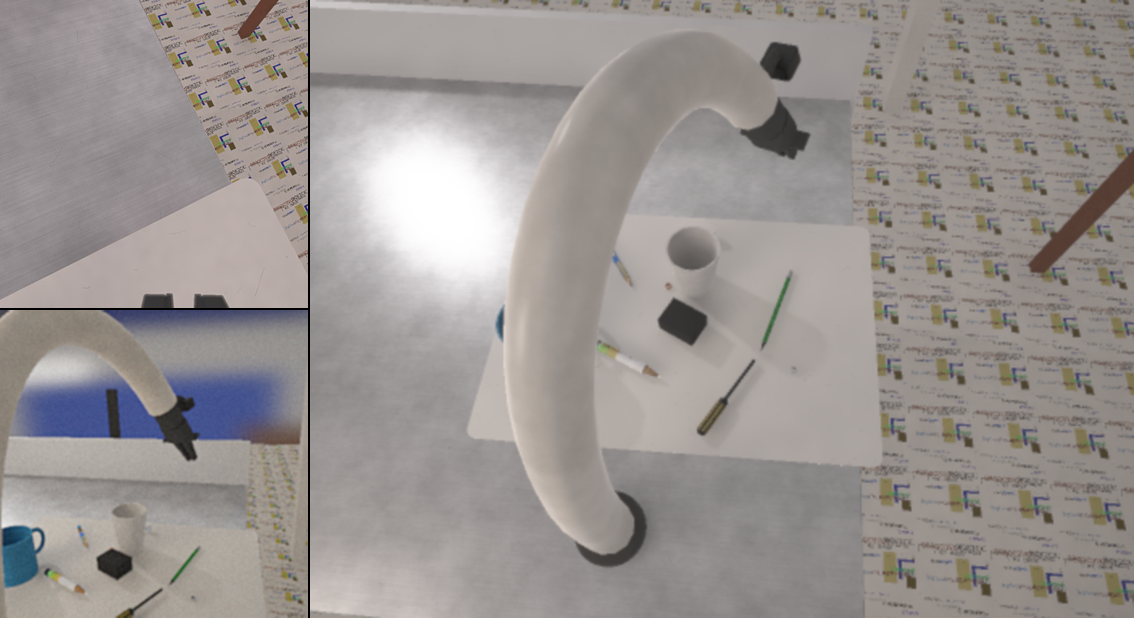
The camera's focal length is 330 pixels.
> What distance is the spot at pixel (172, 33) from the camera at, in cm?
~144.9cm
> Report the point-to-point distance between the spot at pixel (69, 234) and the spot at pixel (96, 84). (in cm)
~14.2cm
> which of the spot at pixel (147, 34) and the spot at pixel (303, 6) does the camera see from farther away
the spot at pixel (303, 6)
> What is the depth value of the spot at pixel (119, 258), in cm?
~27.9cm
